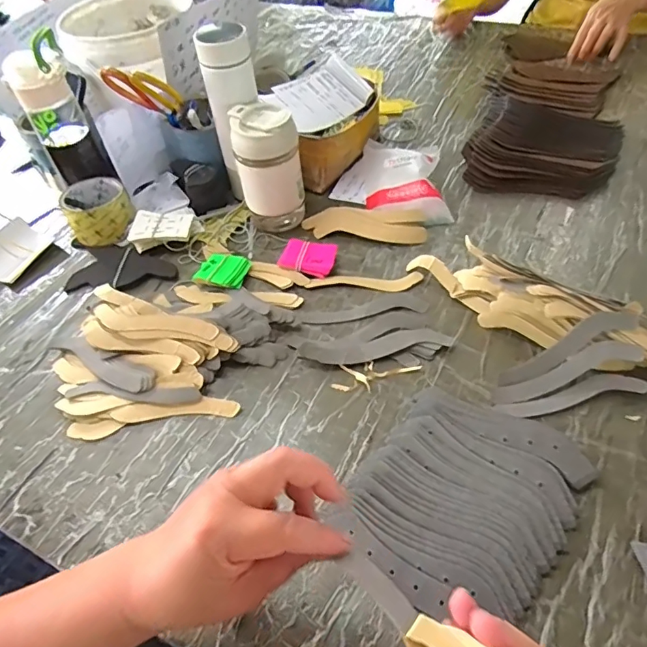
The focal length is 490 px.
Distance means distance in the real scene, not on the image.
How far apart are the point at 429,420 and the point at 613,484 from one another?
16.5 cm

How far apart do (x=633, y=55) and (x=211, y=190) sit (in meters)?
0.829

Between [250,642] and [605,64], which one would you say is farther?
[605,64]

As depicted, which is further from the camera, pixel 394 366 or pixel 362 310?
pixel 362 310

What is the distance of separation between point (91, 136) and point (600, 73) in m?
0.862

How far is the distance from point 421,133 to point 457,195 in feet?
0.587

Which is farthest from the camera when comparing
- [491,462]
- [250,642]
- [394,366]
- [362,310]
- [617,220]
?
[617,220]

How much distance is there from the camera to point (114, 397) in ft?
1.724

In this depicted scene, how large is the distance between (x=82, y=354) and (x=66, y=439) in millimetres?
102

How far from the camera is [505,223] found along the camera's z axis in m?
0.663

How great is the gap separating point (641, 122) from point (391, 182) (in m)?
0.437

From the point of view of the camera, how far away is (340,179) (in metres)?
0.762

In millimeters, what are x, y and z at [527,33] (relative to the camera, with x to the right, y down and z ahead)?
(419, -595, 1006)

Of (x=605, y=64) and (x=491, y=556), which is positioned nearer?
(x=491, y=556)

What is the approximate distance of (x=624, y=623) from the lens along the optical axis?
0.365 meters

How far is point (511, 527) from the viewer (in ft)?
1.314

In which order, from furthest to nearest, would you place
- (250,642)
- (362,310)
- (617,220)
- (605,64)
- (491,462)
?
(605,64) → (617,220) → (362,310) → (491,462) → (250,642)

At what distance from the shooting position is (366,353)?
539 mm

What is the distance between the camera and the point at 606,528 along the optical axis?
0.409 meters

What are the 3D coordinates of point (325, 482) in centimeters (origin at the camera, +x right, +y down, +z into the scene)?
(0.1, 9.3, 28.6)

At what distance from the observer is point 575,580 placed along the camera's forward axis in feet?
1.266

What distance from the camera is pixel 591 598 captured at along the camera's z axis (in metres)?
0.377

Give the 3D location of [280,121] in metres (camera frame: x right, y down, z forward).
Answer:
(-0.051, -0.239, 0.580)
